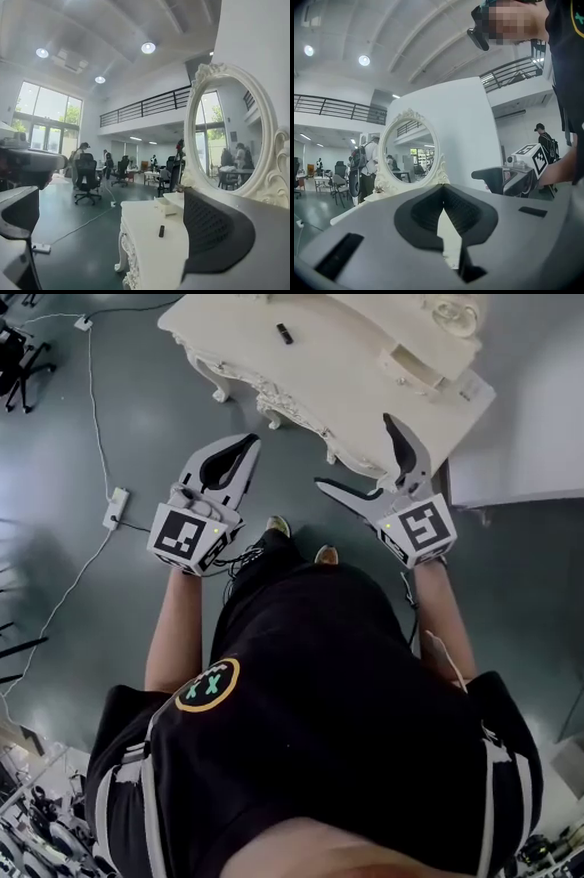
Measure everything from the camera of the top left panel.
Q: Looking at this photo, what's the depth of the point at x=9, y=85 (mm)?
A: I'd say 2018 mm.
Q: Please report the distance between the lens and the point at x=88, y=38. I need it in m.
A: The point at x=88, y=38 sits about 2.563 m away.
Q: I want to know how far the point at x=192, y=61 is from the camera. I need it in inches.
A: Roughly 157.5 in.
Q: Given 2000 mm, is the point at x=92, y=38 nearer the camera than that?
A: nope
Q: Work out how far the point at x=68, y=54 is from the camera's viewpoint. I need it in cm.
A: Depth: 282.0 cm.
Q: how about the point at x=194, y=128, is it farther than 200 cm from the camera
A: nope
